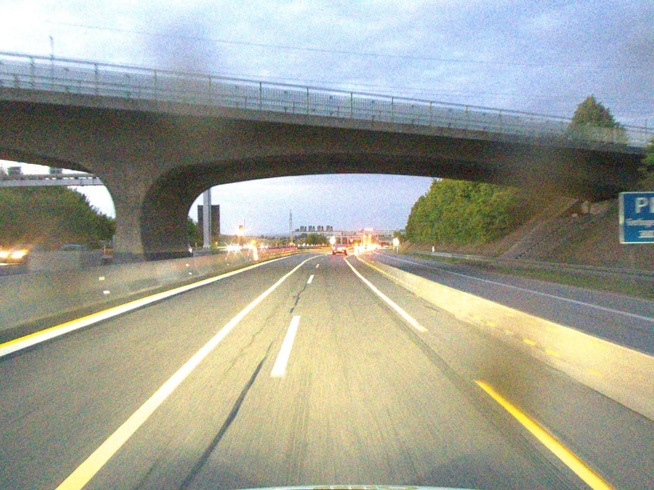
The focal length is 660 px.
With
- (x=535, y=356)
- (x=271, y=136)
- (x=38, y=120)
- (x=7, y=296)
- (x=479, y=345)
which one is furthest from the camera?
(x=271, y=136)

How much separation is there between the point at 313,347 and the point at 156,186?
24.0 meters

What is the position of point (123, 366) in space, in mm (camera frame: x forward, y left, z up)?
(8024, 2467, -1402)

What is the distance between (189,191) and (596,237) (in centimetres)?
2446

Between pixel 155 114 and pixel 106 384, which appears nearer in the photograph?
pixel 106 384

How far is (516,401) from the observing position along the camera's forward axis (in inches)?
252

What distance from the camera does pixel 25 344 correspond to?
9621 mm

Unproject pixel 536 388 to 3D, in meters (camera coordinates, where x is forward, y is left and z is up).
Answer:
(6.95, -2.20, -1.45)

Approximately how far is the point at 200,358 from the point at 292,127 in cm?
2522

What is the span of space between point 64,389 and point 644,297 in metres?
17.2

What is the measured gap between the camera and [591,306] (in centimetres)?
1651

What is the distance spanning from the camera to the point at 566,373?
7823 millimetres

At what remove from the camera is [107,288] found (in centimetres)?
1651

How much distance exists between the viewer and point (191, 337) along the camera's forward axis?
10.4m

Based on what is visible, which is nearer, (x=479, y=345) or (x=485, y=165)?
(x=479, y=345)

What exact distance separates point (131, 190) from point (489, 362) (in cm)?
2500

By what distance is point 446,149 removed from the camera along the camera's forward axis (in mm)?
38759

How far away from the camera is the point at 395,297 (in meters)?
18.5

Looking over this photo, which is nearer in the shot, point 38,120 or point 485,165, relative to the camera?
point 38,120

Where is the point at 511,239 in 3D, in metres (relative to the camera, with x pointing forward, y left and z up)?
(59.19, -16.55, 0.52)

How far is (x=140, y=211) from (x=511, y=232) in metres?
41.2

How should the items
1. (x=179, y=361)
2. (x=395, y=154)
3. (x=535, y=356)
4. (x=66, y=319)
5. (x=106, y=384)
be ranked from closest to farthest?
1. (x=106, y=384)
2. (x=179, y=361)
3. (x=535, y=356)
4. (x=66, y=319)
5. (x=395, y=154)

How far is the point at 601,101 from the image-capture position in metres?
64.9
